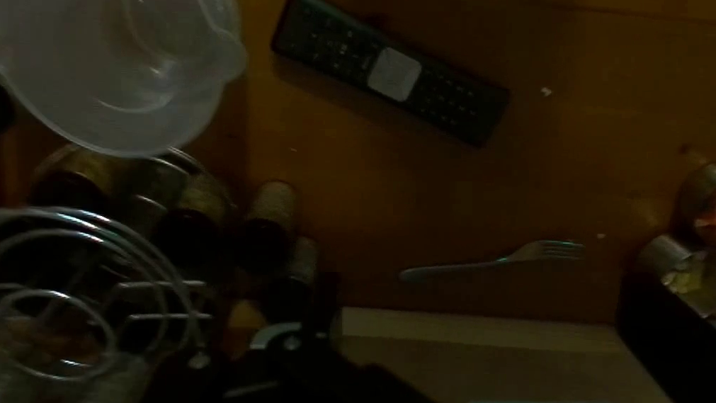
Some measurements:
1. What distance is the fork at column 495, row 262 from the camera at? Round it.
Roughly 20 in.
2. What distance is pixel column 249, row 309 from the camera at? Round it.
Roughly 20 in.
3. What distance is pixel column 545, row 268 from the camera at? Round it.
Roughly 20 in.
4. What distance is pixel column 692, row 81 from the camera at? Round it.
Roughly 17 in.
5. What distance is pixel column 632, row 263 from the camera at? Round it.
Roughly 20 in.
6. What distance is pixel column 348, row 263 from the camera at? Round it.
Roughly 20 in.
